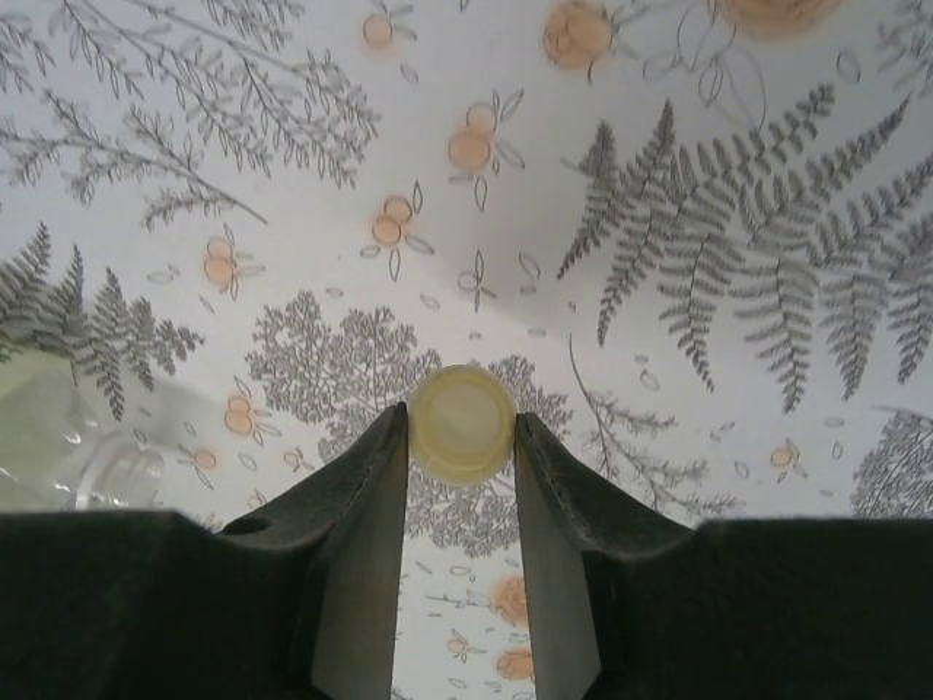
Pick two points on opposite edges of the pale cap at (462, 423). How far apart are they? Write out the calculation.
Real size: about 3.2 cm
Edge pixels: (462, 365), (462, 486)
Size in the image = 486 - 365 = 121 px
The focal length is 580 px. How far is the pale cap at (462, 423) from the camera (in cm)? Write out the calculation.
Depth = focal length * real size / size in the image = 580 * 3.2 / 121 = 15.3 cm
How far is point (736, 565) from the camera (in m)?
0.03
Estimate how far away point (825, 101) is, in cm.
16.5
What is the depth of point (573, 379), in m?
0.20
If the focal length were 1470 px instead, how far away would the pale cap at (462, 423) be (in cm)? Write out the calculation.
Depth = focal length * real size / size in the image = 1470 * 3.2 / 121 = 38.9 cm
